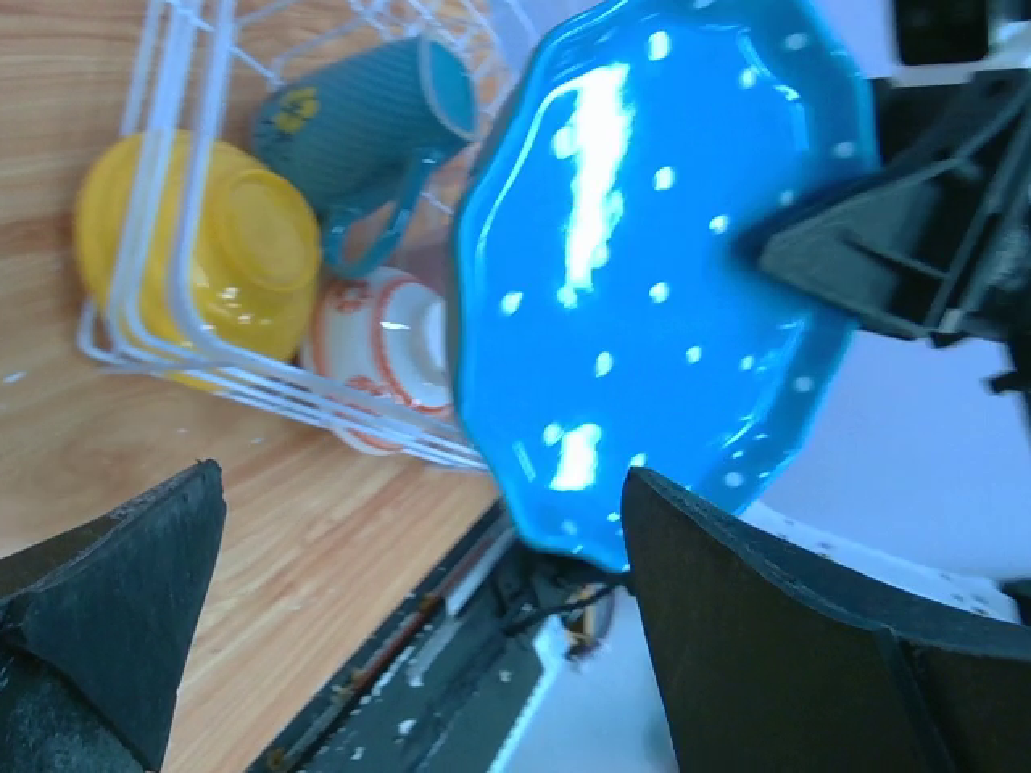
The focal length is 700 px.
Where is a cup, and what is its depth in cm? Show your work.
Position in the image: (371, 121)
Endpoints: (329, 65), (418, 199)
Size in pixels = sqrt((418 - 329)^2 + (199 - 65)^2) = 161 px
Actual size: about 8.3 cm
Distance from the camera = focal length * actual size / size in pixels = 700 * 8.3 / 161 = 36.1 cm
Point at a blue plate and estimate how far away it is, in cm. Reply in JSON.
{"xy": [688, 119], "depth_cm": 22.6}
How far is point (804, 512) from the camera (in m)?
0.78
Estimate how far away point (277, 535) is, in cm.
37.5
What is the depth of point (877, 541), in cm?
74.5
